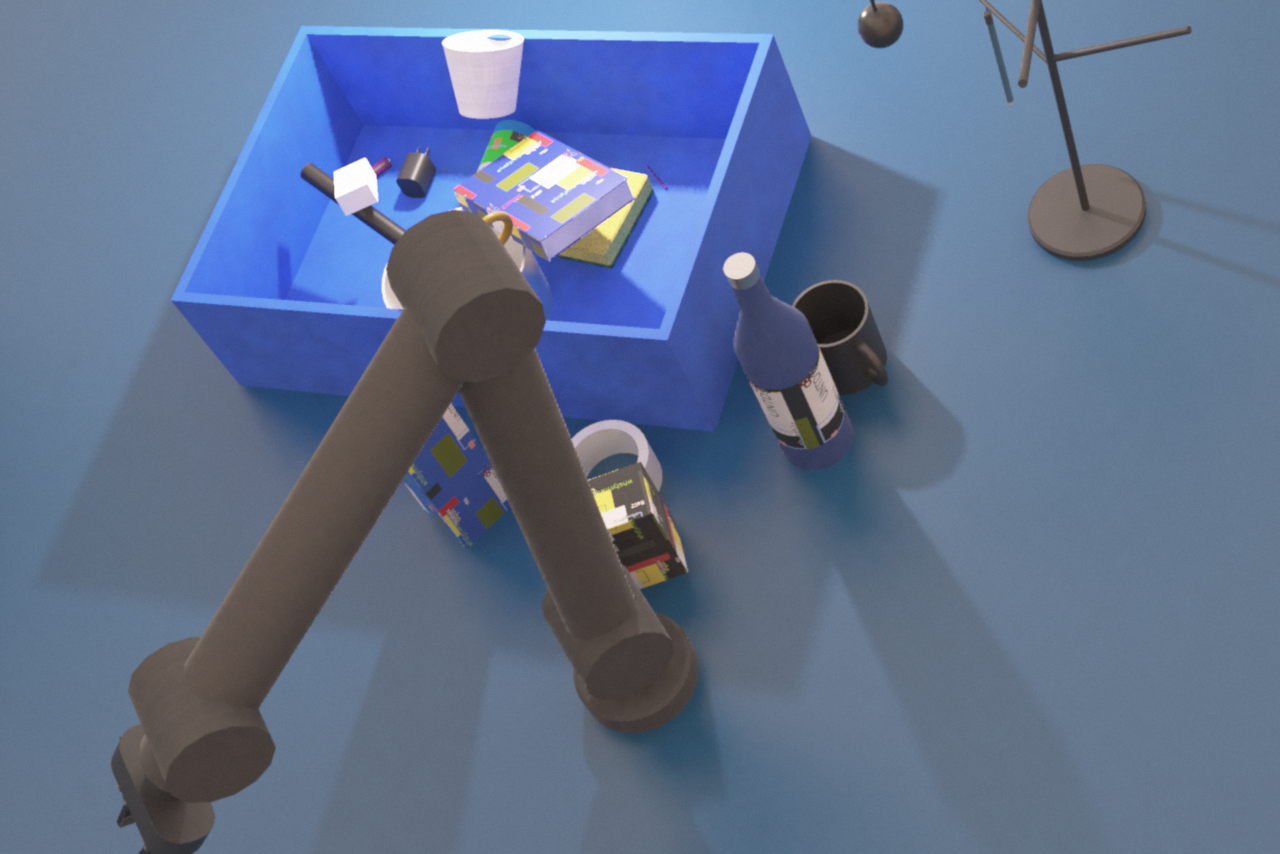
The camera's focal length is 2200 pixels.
Question: Going by depth from the camera, is point (687,370) the nearer one relative to the charger at (416,174)? Format: JSON
Answer: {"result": true}

Question: Going by depth from the camera, is the ball at (880,25) the nearer one relative to the book at (546,194)? Format: JSON
Answer: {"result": true}

Question: Going by depth from the camera, is the block at (355,186) the nearer one relative to point (606,696)? Format: JSON
Answer: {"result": false}

Question: Going by depth from the camera, is point (1251,699) the nearer one relative to point (1046,215)? Format: JSON
Answer: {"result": true}

Question: Tell me how far into the scene point (890,377) sits, measured from the camera. Measure in feet. Roughly is fine. Format: JSON
Answer: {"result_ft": 7}

Question: Guess how far point (1093,163) is from the lens. Measure in feet. Roughly is fine. Format: JSON
Answer: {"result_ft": 8}

Question: depth of point (939,512)
Measure in feet. Roughly is fine. Format: JSON
Answer: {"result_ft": 7}

